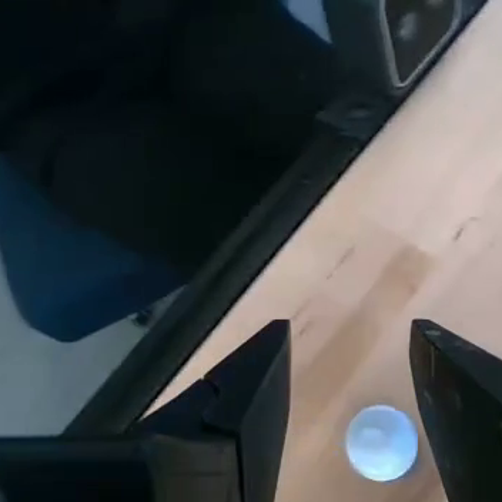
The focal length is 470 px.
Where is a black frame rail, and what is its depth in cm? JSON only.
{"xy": [261, 244], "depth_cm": 18.1}
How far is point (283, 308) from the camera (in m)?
0.17
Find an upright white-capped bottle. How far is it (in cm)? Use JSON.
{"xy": [380, 438], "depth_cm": 14.4}
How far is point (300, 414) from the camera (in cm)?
15.3
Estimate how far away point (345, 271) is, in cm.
16.8
